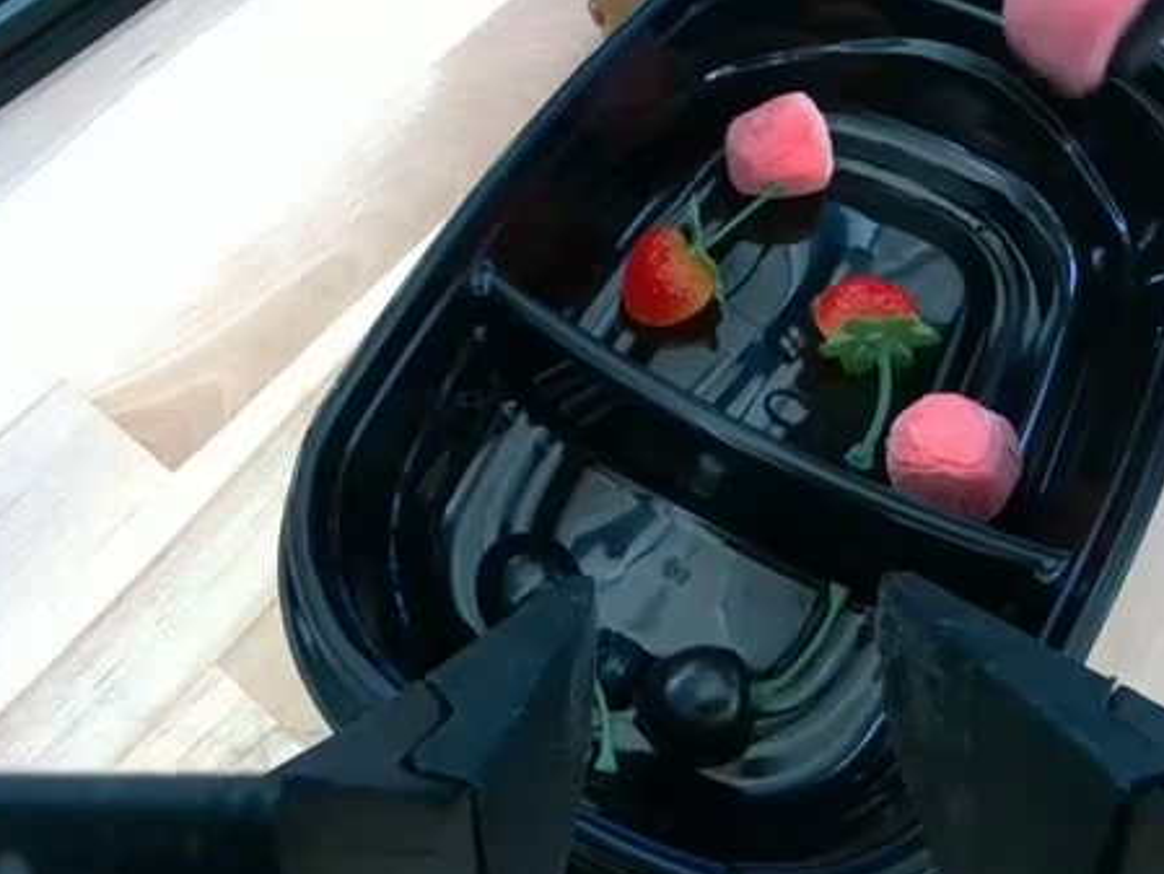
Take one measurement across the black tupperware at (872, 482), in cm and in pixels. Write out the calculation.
True size: about 16.1 cm
Edge pixels: (452, 222), (1099, 624)
Size in pixels = sqrt((1099 - 452)^2 + (624 - 222)^2) = 762 px
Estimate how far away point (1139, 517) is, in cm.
16.5
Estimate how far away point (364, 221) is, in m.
0.254
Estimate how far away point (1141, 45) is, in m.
0.164
